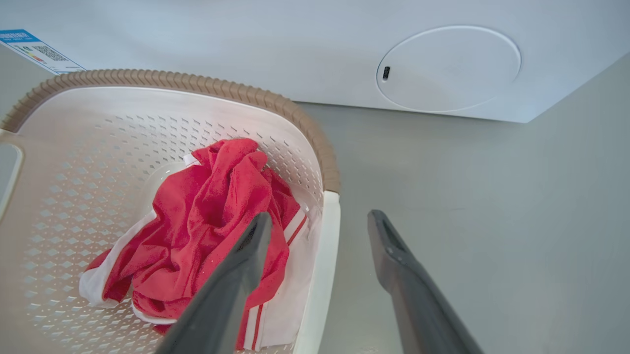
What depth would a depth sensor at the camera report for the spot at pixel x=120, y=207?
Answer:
Relative to the camera, the spot at pixel x=120, y=207 sits at a depth of 27.2 cm.
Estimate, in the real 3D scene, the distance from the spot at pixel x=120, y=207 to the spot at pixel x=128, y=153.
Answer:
The spot at pixel x=128, y=153 lies at a distance from the spot at pixel x=120, y=207 of about 6.4 cm.
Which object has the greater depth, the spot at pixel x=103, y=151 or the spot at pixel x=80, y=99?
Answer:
For the spot at pixel x=103, y=151 versus the spot at pixel x=80, y=99, the deeper object is the spot at pixel x=103, y=151.
